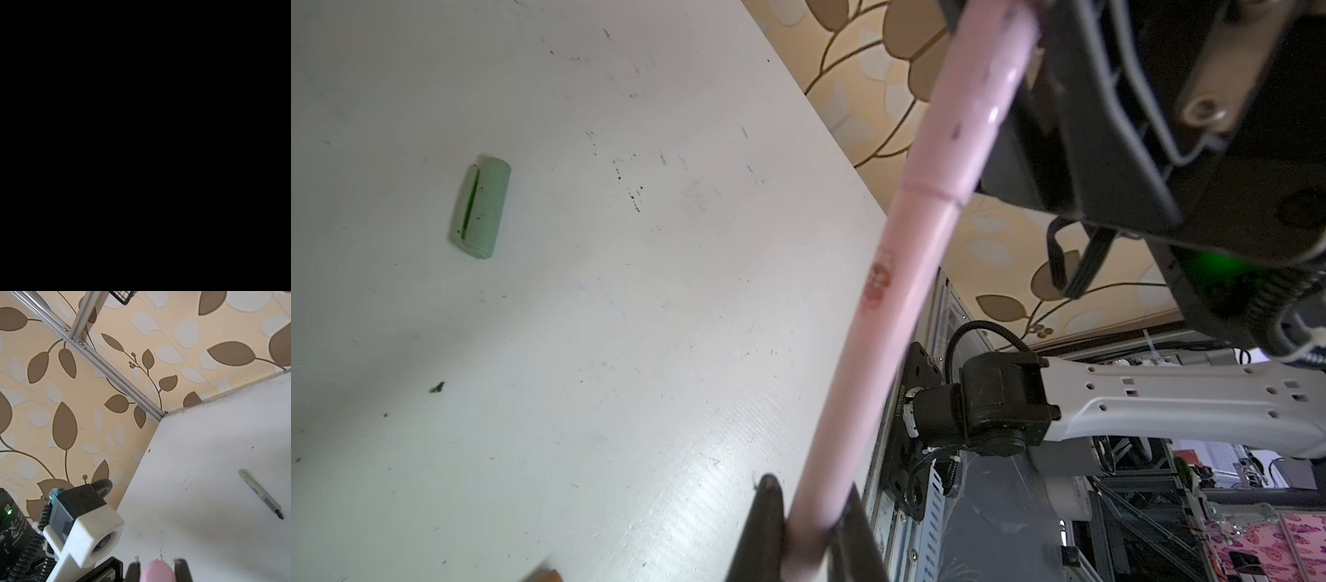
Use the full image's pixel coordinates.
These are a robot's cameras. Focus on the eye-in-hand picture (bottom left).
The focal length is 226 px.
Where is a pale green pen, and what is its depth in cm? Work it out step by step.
Pixel: (261, 493)
Endpoints: (239, 469), (284, 517)
Size in the image = √((284 - 239)² + (517 - 469)²) = 66 px
True size ≈ 11.4 cm
Distance from the camera = focal length × true size / size in the image = 226 × 11.4 / 66 = 39.0 cm
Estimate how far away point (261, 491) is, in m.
0.373
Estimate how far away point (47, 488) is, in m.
0.742
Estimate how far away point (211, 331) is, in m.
0.529
